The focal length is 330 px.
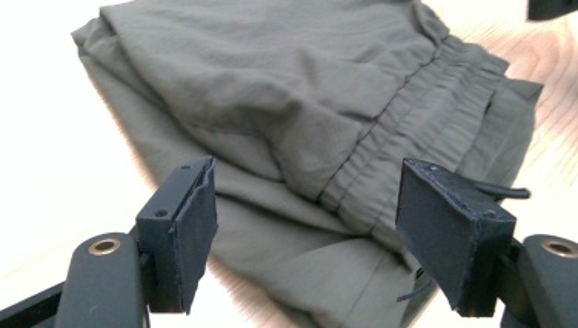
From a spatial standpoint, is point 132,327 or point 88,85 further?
point 88,85

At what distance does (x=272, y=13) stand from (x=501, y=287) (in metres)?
0.261

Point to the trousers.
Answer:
(291,94)

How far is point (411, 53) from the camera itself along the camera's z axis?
26.5 centimetres

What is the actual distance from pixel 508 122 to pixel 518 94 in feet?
0.140

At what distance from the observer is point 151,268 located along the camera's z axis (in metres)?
0.067

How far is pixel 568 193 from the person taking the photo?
0.235 meters

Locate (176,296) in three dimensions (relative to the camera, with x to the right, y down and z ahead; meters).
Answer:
(-0.024, 0.028, 0.070)

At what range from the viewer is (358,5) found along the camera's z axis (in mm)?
304

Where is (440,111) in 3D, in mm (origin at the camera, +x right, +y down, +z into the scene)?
(103, -36, 230)

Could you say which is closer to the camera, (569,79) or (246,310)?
(246,310)

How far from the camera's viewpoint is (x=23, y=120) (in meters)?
0.196

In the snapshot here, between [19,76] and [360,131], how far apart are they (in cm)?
22.7

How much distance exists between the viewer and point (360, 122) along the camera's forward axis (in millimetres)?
211

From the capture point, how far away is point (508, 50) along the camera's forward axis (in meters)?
0.329

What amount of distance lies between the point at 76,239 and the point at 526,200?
10.69 inches

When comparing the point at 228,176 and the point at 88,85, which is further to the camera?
the point at 88,85

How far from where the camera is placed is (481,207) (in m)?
0.072
